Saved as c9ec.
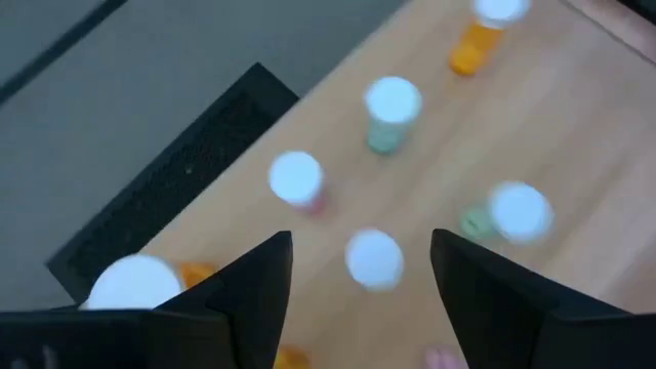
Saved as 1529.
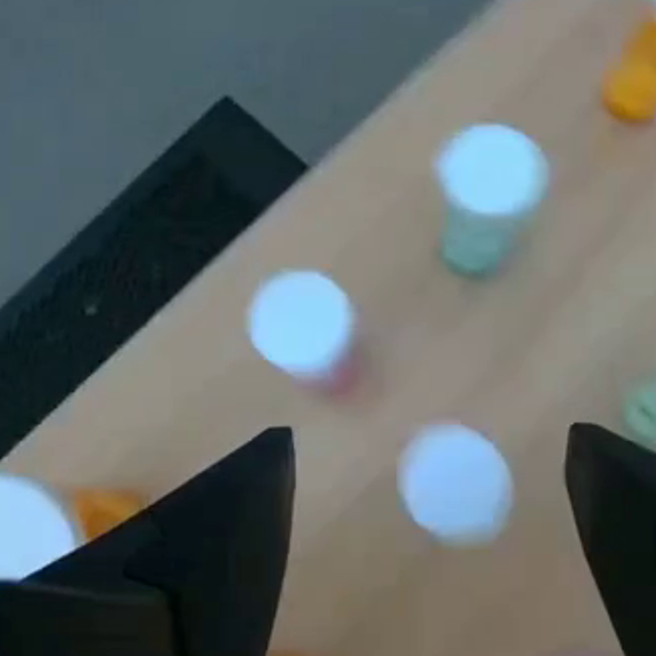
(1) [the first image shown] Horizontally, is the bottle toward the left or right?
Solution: Right
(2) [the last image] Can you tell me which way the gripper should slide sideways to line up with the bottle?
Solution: Right
